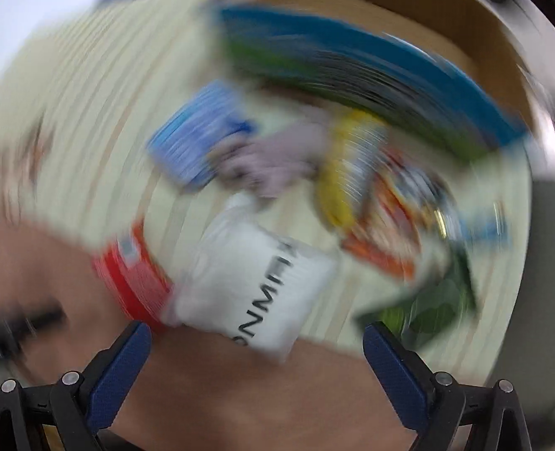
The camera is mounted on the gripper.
Let me know the depth of the spot at pixel (355, 226).
a) 70.4 centimeters
b) 44.0 centimeters
c) 27.5 centimeters
d) 17.2 centimeters
-> c)
Let me know the depth of the spot at pixel (312, 397).
a) 25.9 centimeters
b) 16.3 centimeters
-> a)
Let me know the depth of the spot at pixel (361, 431).
a) 13.3 centimeters
b) 25.4 centimeters
-> b)
Let me know the depth of the spot at pixel (145, 185).
a) 57.7 centimeters
b) 242.9 centimeters
c) 118.3 centimeters
d) 28.1 centimeters
-> d)
